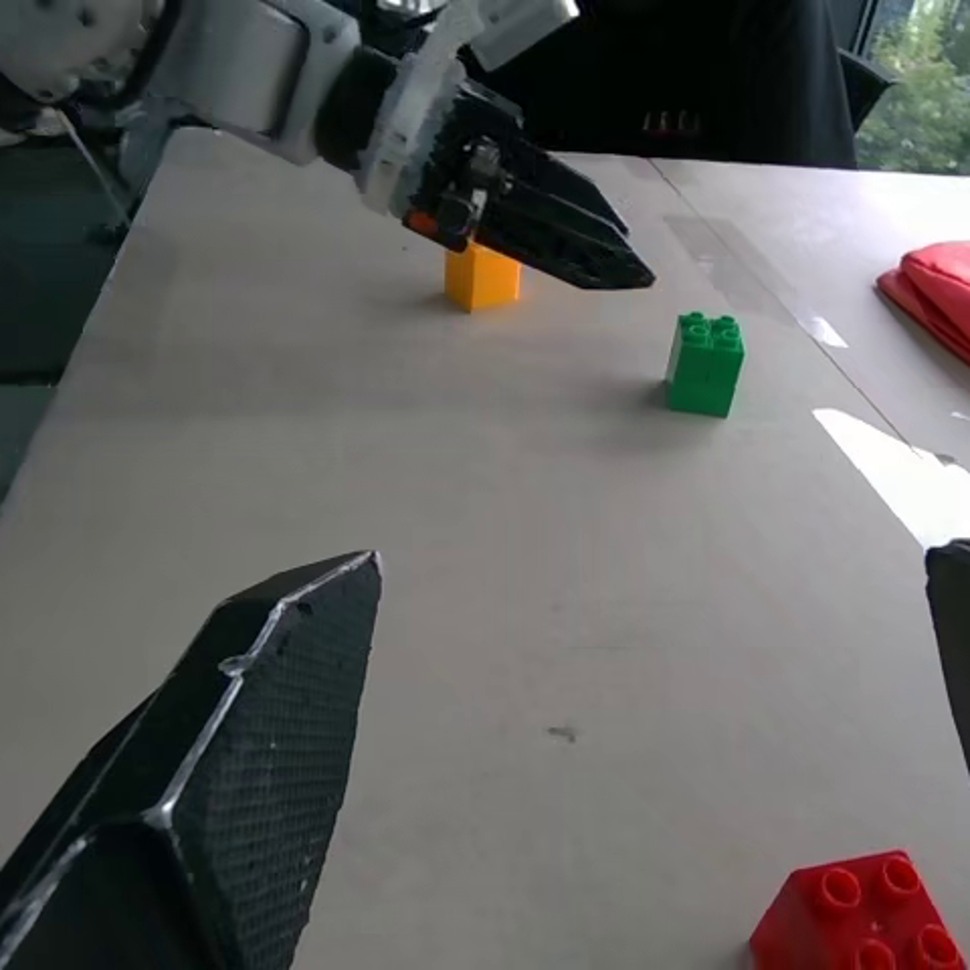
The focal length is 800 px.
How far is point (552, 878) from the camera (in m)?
0.204
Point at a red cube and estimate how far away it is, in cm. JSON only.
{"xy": [857, 914], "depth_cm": 17.2}
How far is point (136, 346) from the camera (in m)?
0.376
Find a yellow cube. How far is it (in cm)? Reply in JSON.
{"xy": [481, 273], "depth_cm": 43.2}
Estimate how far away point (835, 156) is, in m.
0.806
